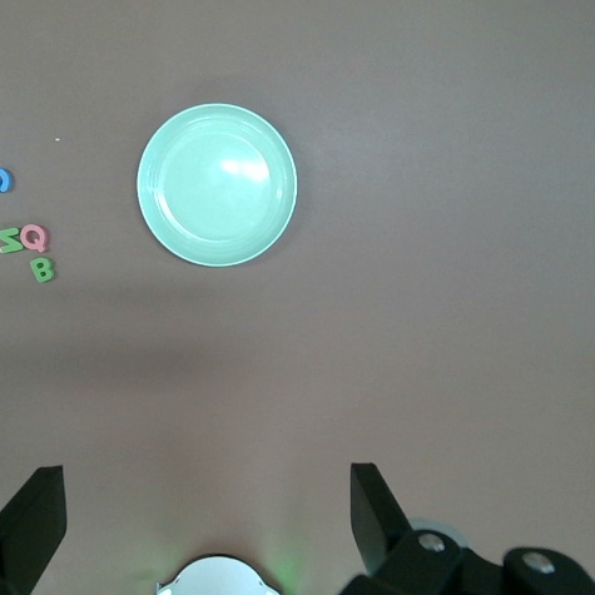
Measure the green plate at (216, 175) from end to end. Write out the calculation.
Real size ≈ 19.9 cm
Edge pixels: (217, 104), (217, 266)
Size in pixels = 266 - 104 = 162 px
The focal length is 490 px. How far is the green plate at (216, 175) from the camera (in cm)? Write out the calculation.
Depth = focal length * real size / size in pixels = 490 * 19.9 / 162 = 60.2 cm
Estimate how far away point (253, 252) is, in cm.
62.4
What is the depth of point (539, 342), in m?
0.66
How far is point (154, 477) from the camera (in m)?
0.70
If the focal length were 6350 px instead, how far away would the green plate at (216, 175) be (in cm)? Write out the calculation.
Depth = focal length * real size / size in pixels = 6350 * 19.9 / 162 = 780.0 cm
